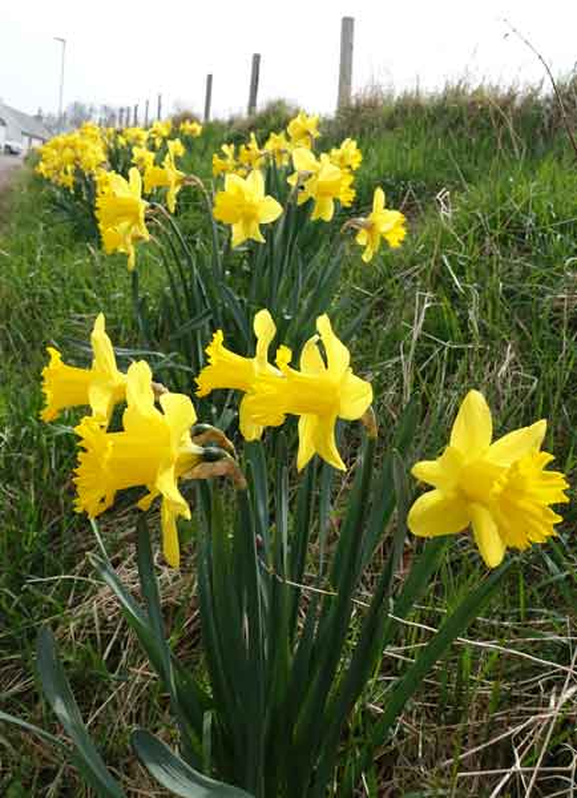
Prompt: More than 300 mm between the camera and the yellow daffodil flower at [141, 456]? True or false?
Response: True

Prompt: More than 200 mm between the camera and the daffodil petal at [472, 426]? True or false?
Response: True

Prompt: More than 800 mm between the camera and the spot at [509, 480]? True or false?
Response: False

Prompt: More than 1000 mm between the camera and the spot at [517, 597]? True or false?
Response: False

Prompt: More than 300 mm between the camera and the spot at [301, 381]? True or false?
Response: True

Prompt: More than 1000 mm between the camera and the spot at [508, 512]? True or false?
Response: False

